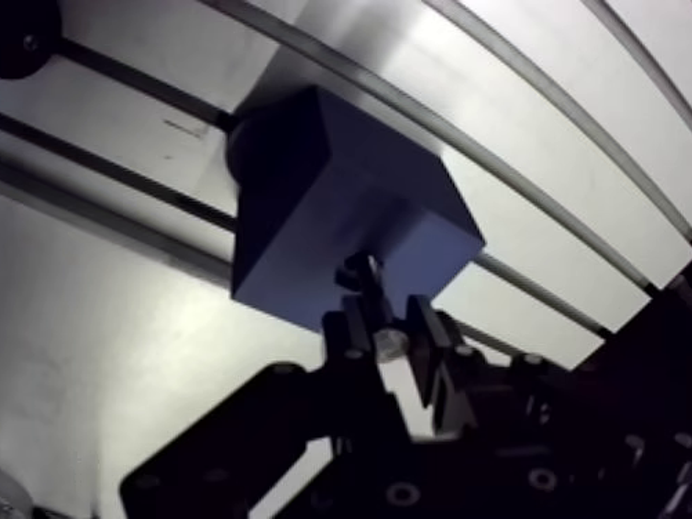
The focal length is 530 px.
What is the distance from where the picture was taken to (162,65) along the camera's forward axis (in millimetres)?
210

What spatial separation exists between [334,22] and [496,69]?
7.9 cm

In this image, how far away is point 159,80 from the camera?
8.76 inches

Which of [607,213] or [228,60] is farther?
[607,213]

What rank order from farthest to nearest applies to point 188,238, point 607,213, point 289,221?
point 607,213 → point 188,238 → point 289,221

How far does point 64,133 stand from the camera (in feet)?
0.729

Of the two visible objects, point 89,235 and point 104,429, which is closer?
point 89,235

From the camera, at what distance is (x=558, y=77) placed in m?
0.236

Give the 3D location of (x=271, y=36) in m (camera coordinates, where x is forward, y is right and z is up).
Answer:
(0.213, -0.031, 0.096)

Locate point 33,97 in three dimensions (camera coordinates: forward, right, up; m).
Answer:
(0.208, -0.144, 0.077)

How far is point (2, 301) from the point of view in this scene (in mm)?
267

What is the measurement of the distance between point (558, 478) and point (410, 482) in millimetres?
27

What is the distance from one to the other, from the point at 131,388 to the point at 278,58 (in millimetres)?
235

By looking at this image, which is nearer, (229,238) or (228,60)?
(228,60)

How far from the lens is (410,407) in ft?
1.240

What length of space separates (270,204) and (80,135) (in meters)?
0.104

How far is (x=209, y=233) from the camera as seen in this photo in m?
0.273

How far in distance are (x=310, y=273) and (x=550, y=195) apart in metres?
0.157

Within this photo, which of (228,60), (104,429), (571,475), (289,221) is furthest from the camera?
(104,429)

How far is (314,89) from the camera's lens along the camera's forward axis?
22.4 cm

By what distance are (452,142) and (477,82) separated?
37 mm

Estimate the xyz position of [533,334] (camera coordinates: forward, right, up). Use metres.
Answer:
(0.357, 0.134, -0.052)

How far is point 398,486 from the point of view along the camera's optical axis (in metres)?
0.082
